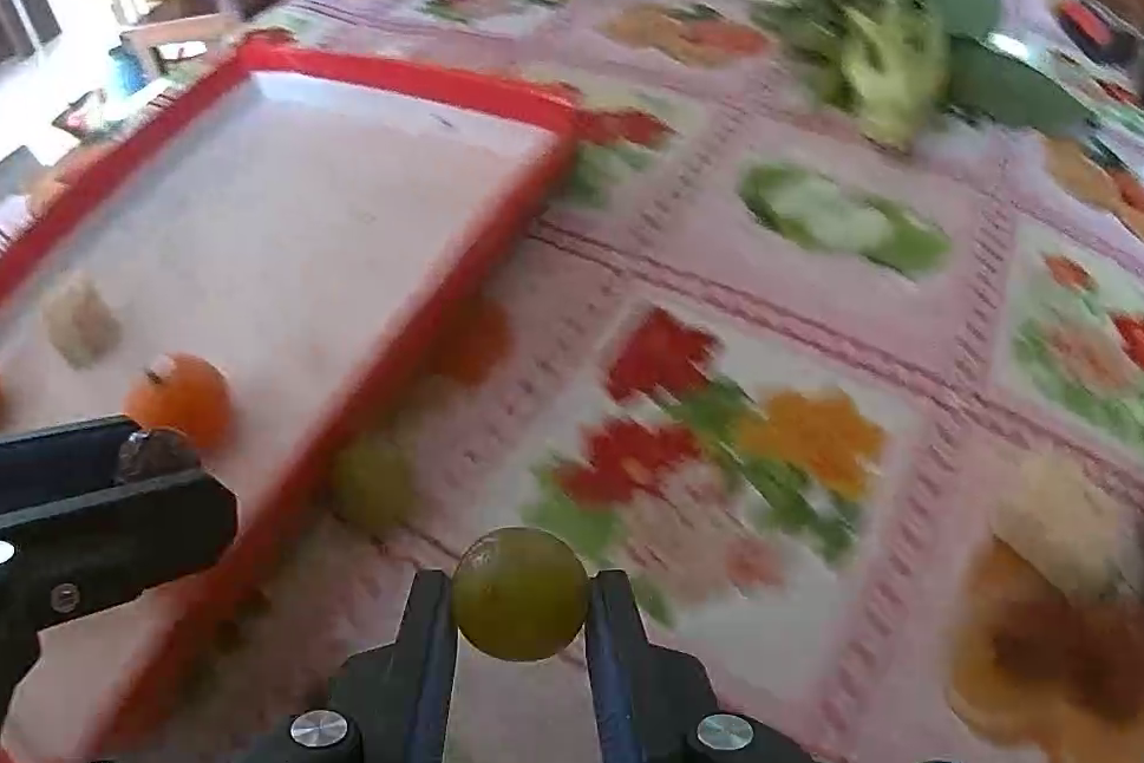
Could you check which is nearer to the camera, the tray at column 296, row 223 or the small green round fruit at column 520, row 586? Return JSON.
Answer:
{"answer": "small green round fruit"}
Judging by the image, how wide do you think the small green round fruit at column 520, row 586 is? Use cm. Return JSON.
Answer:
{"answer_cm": 2.2}
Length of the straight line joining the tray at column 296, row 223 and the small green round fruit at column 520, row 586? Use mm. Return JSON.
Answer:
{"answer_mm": 213}
